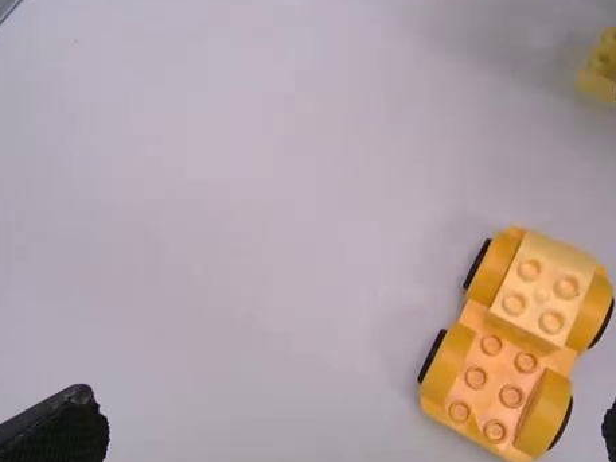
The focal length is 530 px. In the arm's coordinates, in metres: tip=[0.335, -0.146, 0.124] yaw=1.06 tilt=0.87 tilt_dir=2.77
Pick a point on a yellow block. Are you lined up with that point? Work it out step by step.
Yellow block: pixel (600, 70)
Where the gripper would land if lowered vertically: (407, 436)
Gap right in the image ≈ 0.113 m
Gap up in the image ≈ 0.181 m
Image right, in the arm's axes = (cos(yaw), sin(yaw)) = (cos(1.06), sin(1.06)) = (0.489, 0.872)
Image up, in the arm's axes = (-sin(yaw), cos(yaw)) = (-0.872, 0.489)
Move = gap right × image right + gap up × image up = 0.113 × (0.489, 0.872) + 0.181 × (-0.872, 0.489) = (-0.103, 0.187) m
Goal = tip + move = (0.335, -0.146) + (-0.103, 0.187) = (0.232, 0.041) m
Length of the move = √((-0.103)² + 0.187²) = 0.213 m
Lined up (within 0.02 m)? 0.213 ≥ 0.02, so no
